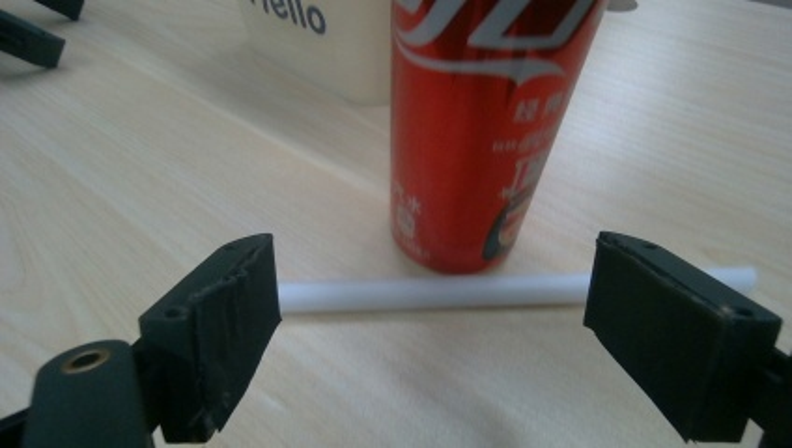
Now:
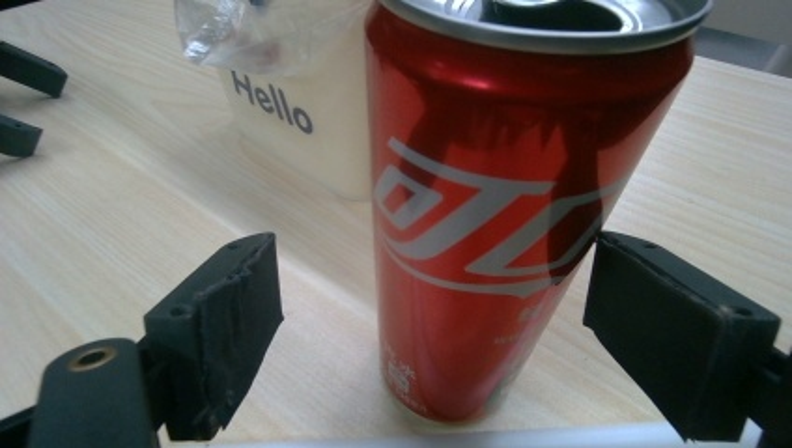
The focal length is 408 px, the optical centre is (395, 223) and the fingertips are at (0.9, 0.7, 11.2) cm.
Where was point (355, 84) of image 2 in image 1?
out of view
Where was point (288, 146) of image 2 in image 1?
[300, 53]
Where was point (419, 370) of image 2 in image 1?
[424, 204]
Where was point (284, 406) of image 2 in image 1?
[301, 260]
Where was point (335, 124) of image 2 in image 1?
[348, 15]
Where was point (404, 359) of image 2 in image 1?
[411, 192]
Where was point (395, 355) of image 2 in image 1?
[403, 192]
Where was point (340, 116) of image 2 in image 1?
[354, 7]
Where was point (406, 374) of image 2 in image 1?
[412, 210]
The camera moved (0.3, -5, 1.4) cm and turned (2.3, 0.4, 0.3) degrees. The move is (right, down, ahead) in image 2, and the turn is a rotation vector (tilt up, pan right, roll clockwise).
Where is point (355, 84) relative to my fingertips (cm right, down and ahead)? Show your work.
Same point in image 1: out of view, so can't triangulate
Depth by eye ≈ 18.1 cm
Right of the camera = (x − centre x) × depth ÷ focal length = (355 − 395) × 18.1 ÷ 408 = -1.8 cm
Down from the camera = (y − centre y) × depth ÷ focal length = (84 − 223) × 18.1 ÷ 408 = -6.2 cm
From the fingertips = (right, down, depth) − fingertips = (-1.8, -6.2, 18.1) − (0.9, 0.7, 11.2) = (-2.7, -6.9, 6.9) cm
Would the fingertips close on that exact spot? no
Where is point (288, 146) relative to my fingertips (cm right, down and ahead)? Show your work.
Same point in image 1: (300, 53)
Lens distortion: small
With the camera's turn undone = (300, 53) rotated by (-2.3, -0.4, -0.3) degrees = (298, 72)
Parallax in y = 72 − 146 = -74 px
Pixels from centre = 72 − 223 = -151 px
Depth = (focal length × move down − pixels from centre × move ahead) ÷ parallax = (408 × (-5) − (-151) × 1.4) ÷ (-74) = (-2040 − (-211.4)) ÷ (-74) = -1828.6 ÷ (-74) = 24.7 cm
Right of the camera = (x − centre x) × depth ÷ focal length = (288 − 395) × 24.7 ÷ 408 = -6.5 cm
Down from the camera = (y − centre y) × depth ÷ focal length = (146 − 223) × 24.7 ÷ 408 = -4.7 cm
From the fingertips = (right, down, depth) − fingertips = (-6.5, -4.7, 24.7) − (0.9, 0.7, 11.2) = (-7.4, -5.4, 13.5) cm
Would the fingertips close on that exact spot? no
